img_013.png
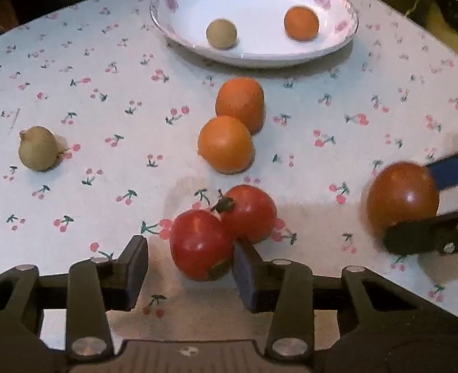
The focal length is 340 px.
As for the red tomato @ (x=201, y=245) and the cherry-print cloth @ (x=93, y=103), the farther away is the cherry-print cloth.
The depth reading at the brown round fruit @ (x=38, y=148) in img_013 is 18.1cm.
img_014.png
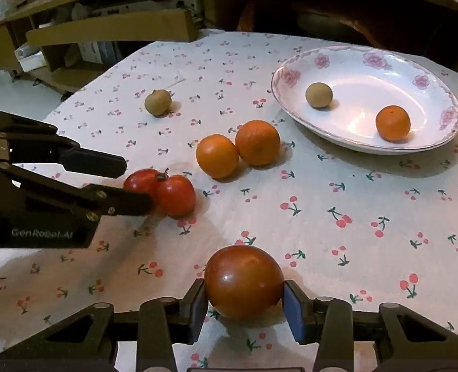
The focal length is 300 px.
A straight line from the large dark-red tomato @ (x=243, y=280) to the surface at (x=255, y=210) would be 9.2cm long.
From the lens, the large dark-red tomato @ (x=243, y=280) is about 11.9cm away.
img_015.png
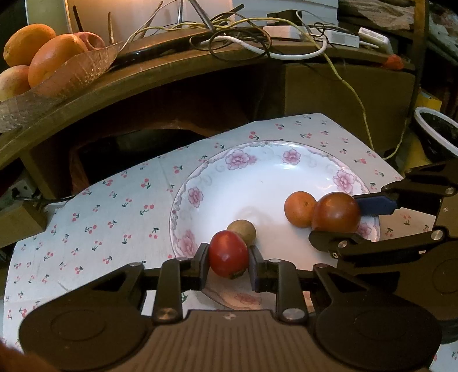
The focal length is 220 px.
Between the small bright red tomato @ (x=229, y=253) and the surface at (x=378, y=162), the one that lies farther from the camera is the surface at (x=378, y=162).
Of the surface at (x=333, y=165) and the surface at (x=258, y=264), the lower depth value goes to the surface at (x=258, y=264).
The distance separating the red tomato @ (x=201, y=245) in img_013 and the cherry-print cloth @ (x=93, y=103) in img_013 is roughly 14.9cm.
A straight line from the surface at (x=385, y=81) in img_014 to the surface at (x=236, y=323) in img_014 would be 27.9cm long.
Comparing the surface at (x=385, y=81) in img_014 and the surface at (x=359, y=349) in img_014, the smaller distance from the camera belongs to the surface at (x=359, y=349) in img_014.
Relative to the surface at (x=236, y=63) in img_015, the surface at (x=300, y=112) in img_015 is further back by 9.1cm.
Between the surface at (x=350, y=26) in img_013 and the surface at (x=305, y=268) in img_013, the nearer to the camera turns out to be the surface at (x=305, y=268) in img_013.
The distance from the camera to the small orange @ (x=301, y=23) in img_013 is 25.3cm.
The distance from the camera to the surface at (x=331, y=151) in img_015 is 25.8cm.
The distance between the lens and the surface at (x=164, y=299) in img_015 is 6.4cm.
